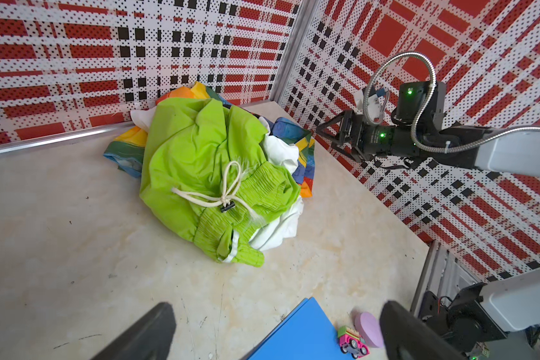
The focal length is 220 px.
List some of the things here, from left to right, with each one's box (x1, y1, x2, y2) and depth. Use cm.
1. white cloth: [131, 107, 304, 262]; 40.9 cm
2. pink toy car: [338, 326, 369, 359]; 37.3 cm
3. pink round container: [355, 312, 384, 348]; 40.5 cm

